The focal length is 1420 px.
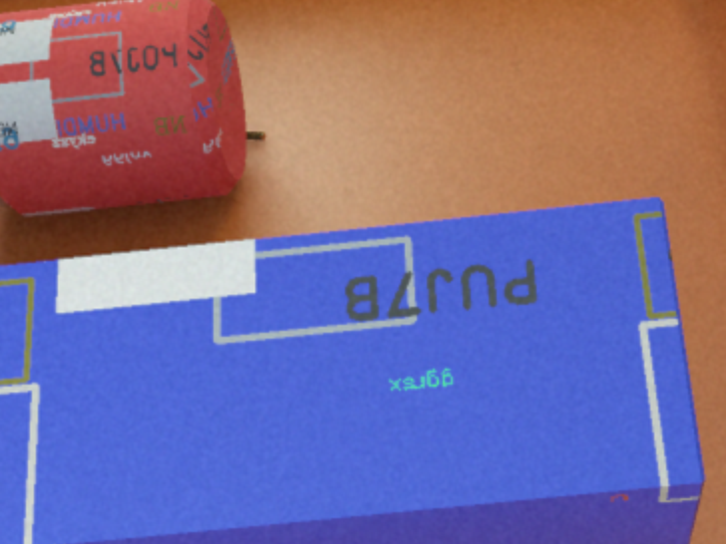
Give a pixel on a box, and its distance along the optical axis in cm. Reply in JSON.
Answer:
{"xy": [182, 485], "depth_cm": 25.4}

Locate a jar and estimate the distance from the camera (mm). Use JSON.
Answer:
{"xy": [90, 106], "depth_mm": 562}

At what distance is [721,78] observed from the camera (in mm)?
626

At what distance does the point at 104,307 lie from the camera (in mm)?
273

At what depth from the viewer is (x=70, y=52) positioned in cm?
56.6

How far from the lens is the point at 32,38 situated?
0.57 meters
